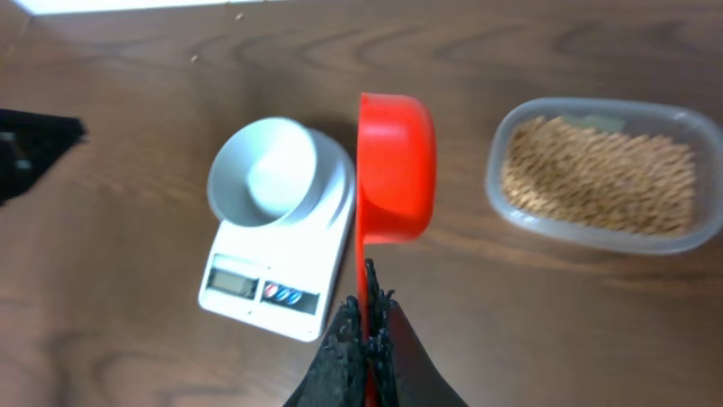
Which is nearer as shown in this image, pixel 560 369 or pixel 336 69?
pixel 560 369

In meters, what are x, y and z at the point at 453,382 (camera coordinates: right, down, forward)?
(0.086, 0.162, 0.325)

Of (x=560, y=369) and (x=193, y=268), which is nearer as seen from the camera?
(x=560, y=369)

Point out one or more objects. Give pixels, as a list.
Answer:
- scoop [395,164]

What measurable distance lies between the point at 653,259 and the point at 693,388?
3.89 inches

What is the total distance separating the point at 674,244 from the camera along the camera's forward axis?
25.4cm

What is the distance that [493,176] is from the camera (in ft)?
1.008

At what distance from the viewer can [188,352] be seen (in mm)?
412

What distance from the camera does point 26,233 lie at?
561 millimetres

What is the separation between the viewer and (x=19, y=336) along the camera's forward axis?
1.617ft

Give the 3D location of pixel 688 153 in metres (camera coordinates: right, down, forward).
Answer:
(0.258, -0.038, 0.283)

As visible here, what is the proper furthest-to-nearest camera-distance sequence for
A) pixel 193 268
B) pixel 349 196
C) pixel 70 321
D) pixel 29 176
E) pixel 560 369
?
pixel 70 321, pixel 193 268, pixel 349 196, pixel 560 369, pixel 29 176

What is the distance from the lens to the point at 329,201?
380 mm

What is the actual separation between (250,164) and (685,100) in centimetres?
44.3

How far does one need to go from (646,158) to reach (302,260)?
12.72 inches

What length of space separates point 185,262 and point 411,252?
0.282m

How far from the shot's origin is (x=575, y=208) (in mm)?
295

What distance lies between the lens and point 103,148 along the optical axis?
57.6cm
